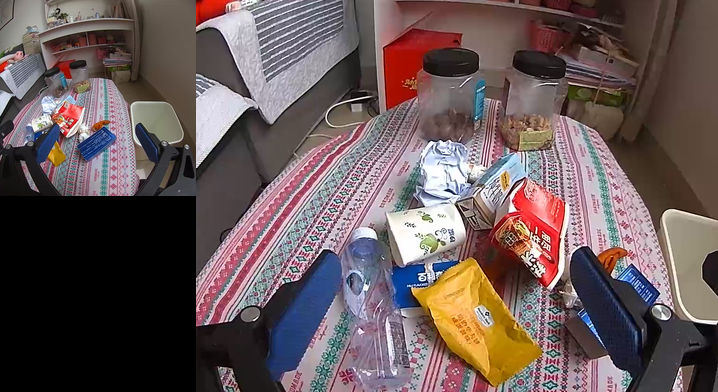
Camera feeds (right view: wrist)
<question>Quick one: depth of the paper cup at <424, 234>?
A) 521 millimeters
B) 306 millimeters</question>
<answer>B</answer>
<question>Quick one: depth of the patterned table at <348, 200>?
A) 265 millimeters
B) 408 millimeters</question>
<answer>B</answer>
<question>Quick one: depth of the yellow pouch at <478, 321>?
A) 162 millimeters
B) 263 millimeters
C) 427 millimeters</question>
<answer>B</answer>
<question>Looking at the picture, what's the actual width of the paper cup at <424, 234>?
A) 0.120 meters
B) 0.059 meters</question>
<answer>B</answer>
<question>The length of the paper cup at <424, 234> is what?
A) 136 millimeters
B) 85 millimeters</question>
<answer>B</answer>
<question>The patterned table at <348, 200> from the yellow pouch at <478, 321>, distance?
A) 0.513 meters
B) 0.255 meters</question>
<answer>B</answer>
